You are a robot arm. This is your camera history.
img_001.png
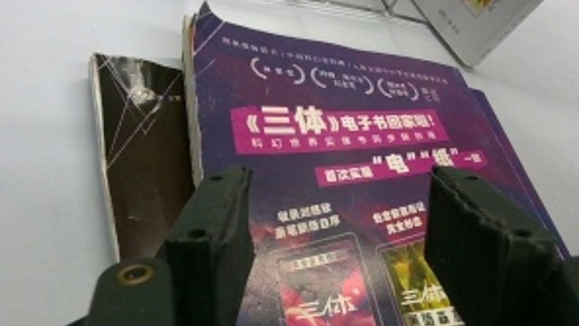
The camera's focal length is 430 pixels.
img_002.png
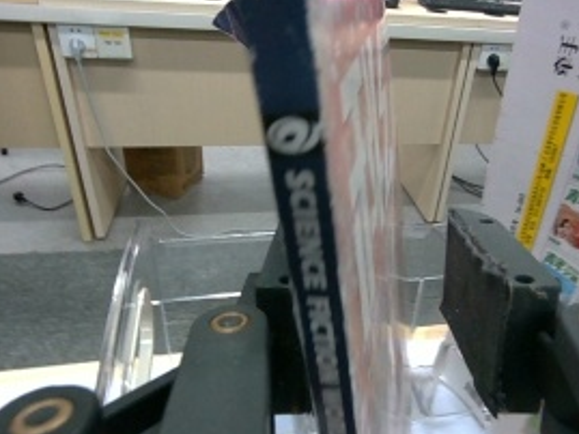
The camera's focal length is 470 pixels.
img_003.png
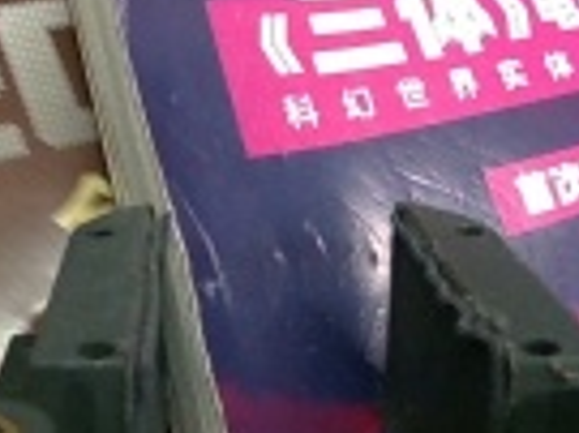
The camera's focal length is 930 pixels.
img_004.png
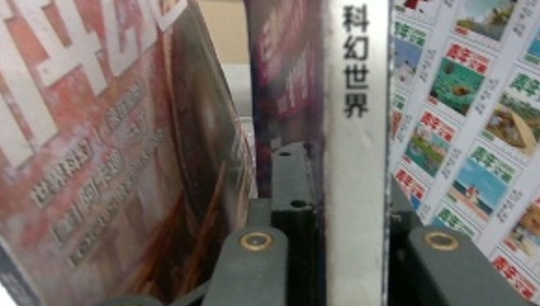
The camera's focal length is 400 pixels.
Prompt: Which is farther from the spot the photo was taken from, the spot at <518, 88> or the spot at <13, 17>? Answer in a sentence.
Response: That's the spot at <518, 88>.

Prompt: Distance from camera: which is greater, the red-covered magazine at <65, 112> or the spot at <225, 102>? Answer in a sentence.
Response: The spot at <225, 102> is more distant.

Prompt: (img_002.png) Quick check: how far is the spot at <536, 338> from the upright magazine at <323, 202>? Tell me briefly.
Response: Close to 0.049 metres.

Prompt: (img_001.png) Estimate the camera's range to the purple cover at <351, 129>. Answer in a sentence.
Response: It's roughly 0.216 metres from the lens.

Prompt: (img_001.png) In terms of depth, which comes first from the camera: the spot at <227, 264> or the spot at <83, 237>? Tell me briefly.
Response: Should be the spot at <227, 264>.

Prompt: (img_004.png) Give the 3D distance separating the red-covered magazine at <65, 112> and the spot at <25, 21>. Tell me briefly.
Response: ~0.020 metres

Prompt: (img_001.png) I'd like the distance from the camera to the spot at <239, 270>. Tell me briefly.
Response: Around 0.086 metres.

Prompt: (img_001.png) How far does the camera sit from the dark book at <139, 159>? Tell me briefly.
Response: Somewhere near 0.178 metres.

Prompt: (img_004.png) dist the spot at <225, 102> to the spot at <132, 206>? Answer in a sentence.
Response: That's roughly 0.119 metres.

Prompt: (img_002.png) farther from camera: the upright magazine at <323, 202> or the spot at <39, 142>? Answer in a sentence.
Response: It would be the spot at <39, 142>.

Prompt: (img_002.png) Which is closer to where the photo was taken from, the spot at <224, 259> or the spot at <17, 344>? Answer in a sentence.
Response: Pretty sure it's the spot at <224, 259>.

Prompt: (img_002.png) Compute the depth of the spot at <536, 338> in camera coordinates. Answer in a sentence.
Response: I'd say 0.072 metres.

